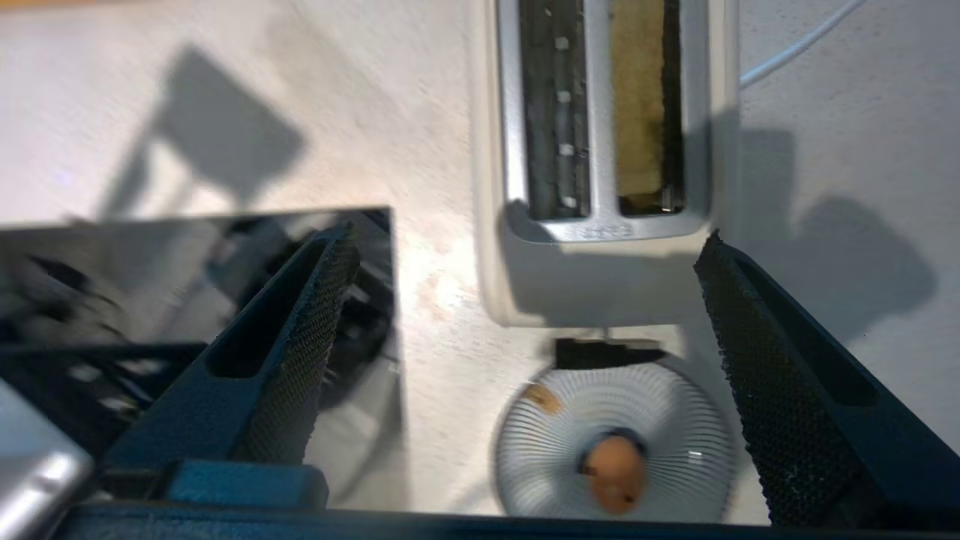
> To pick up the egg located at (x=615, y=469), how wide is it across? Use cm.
About 4.9cm across.
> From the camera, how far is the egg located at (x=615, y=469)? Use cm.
36.6cm from the camera.
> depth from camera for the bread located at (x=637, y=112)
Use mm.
I'd say 224mm.
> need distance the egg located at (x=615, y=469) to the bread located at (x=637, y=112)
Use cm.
My estimate is 26.7cm.
